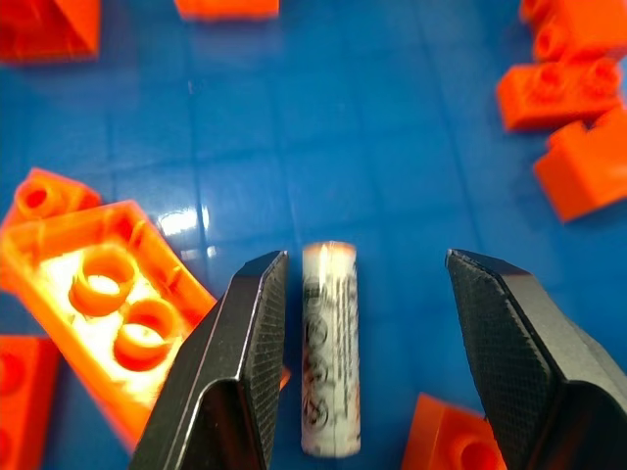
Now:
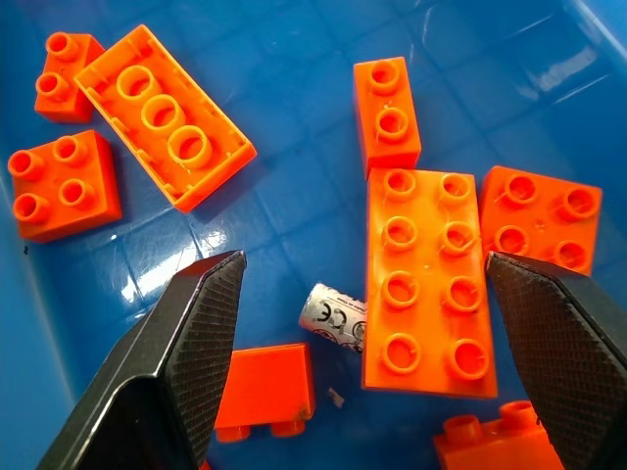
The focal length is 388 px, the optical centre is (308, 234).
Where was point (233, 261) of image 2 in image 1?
on the gripper
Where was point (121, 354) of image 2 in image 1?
on the gripper
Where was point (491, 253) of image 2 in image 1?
on the gripper
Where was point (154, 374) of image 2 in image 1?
on the gripper
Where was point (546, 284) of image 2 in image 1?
on the gripper
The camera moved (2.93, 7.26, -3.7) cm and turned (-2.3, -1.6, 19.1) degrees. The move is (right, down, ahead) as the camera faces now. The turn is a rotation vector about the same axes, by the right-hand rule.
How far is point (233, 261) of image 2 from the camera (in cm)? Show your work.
In image 1: it moves with the camera, so can't triangulate
Depth by eye ≈ 9.3 cm
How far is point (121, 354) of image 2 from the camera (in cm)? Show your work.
In image 1: it moves with the camera, so can't triangulate
Depth by eye ≈ 6.1 cm
